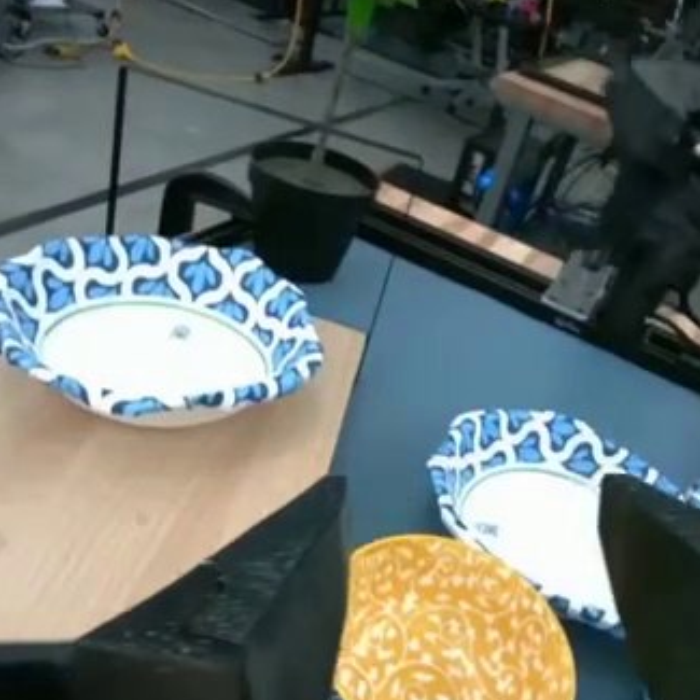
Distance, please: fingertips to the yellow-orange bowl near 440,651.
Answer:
roughly 27.3 centimetres
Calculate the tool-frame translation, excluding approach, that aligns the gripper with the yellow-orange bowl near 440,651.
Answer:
right 0.3 centimetres and down 19.3 centimetres
